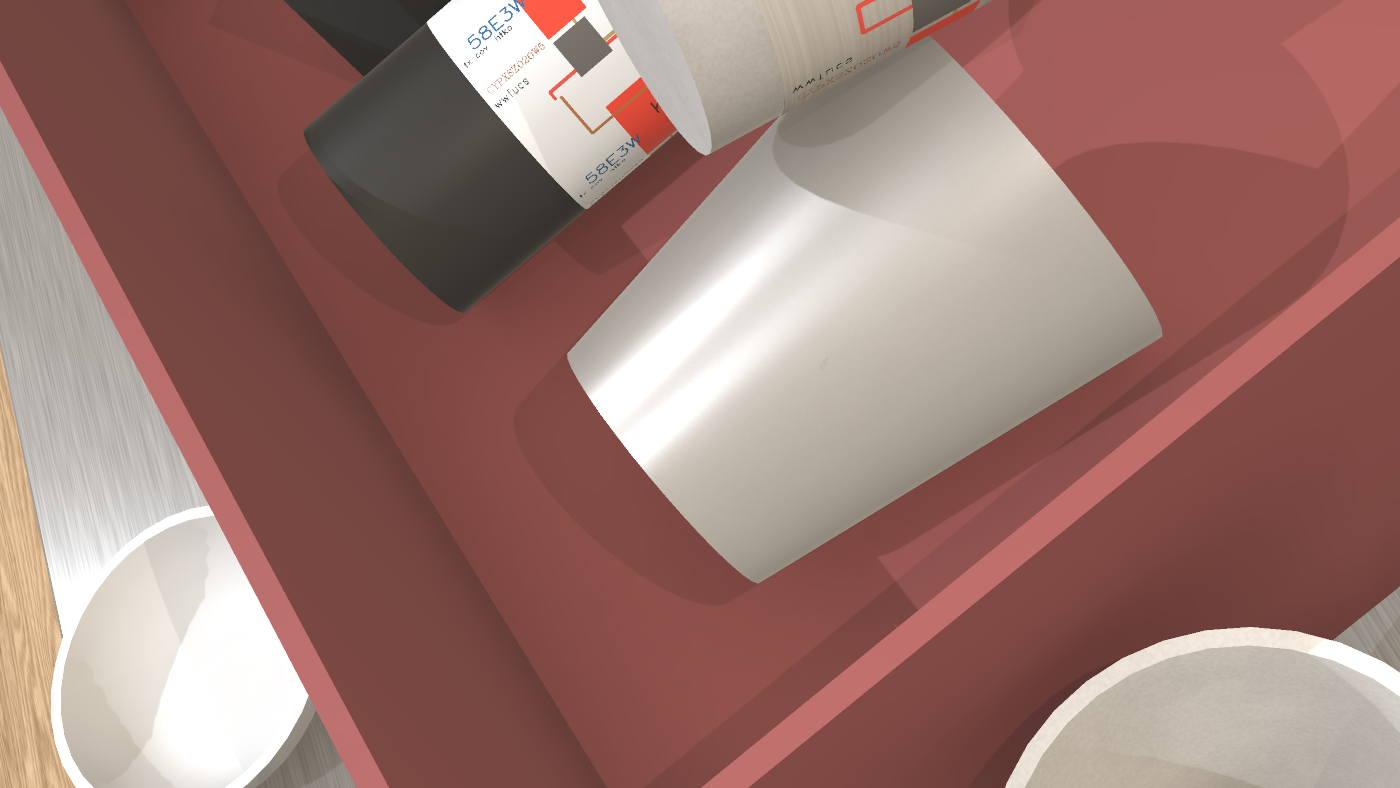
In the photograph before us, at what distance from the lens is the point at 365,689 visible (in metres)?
0.356

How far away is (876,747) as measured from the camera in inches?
12.57

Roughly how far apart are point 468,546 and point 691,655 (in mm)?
69

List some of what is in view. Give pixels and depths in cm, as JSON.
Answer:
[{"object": "bowl", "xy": [174, 670], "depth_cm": 50.9}]

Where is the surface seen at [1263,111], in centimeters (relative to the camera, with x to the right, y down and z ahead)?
(12.5, -6.3, 44.6)

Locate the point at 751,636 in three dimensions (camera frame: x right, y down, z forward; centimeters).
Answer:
(1.1, 5.4, 44.7)

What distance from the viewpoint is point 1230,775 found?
35.7cm

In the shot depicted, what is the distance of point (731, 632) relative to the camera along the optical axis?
44.9 centimetres

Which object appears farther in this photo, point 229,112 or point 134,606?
point 229,112

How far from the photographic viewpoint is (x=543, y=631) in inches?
18.50

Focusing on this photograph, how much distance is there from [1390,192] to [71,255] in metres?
0.370

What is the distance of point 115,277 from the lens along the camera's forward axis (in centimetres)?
40.5

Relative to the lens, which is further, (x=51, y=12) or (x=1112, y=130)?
(x=51, y=12)

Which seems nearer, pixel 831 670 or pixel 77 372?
pixel 831 670

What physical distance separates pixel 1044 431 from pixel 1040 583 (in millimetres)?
132

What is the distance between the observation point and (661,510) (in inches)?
18.49

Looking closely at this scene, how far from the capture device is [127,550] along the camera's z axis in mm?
505
